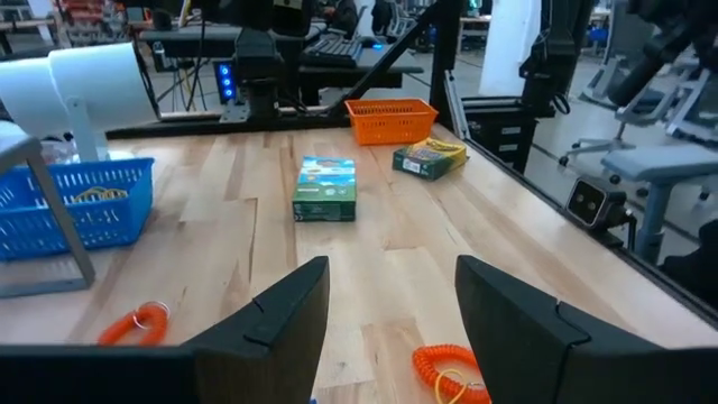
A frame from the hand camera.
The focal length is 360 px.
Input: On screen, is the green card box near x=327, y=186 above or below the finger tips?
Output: The green card box near x=327, y=186 appears above the finger tips in the picture.
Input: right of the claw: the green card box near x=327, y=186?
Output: Nope.
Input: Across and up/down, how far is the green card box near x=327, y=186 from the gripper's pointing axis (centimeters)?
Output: The gripper should go 5.4 cm to the left and 7.4 cm down.
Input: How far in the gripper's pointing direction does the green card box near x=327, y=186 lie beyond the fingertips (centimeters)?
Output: The green card box near x=327, y=186: 32.7 cm.
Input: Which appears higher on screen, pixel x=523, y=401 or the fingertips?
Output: The fingertips are higher in the 2D image.
